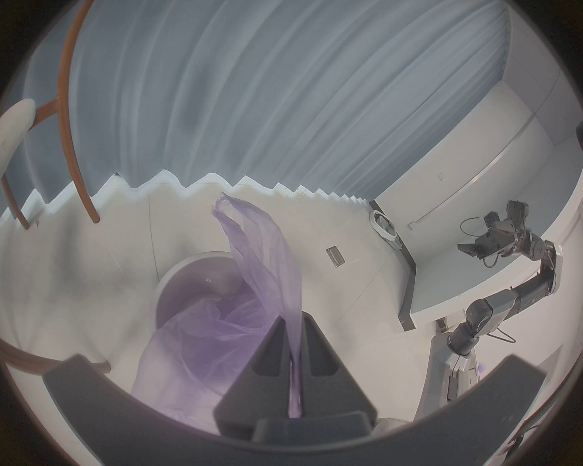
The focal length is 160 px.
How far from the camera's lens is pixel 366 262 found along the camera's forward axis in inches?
40.97

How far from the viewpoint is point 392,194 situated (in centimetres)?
166.2

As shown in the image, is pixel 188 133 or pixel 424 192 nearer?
pixel 188 133

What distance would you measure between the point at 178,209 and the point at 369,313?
1043 millimetres

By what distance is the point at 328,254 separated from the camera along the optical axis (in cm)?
85.8

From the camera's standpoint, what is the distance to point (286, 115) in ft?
1.706

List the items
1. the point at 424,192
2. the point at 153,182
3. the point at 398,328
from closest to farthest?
the point at 153,182 → the point at 398,328 → the point at 424,192

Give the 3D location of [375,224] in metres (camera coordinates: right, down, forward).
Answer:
(0.832, -0.086, 1.446)

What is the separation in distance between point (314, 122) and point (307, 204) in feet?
1.729

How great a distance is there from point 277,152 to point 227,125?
257mm

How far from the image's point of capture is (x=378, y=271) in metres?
1.063

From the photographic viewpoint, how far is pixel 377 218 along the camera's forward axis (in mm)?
1658

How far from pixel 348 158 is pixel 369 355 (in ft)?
3.675

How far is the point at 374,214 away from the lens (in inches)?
66.17

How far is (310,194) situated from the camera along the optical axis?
1.105 meters

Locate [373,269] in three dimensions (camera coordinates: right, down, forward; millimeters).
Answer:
(589, 262, 1034)

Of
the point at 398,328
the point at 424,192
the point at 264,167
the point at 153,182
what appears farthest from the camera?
the point at 424,192

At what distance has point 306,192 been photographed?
1.094 m

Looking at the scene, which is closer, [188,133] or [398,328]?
[188,133]

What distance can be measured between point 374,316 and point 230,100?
118.0 centimetres

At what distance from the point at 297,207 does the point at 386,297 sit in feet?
2.813

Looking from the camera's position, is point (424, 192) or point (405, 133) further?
point (424, 192)

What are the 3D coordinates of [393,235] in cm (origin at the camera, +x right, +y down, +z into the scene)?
(107.2, 2.7, 146.2)
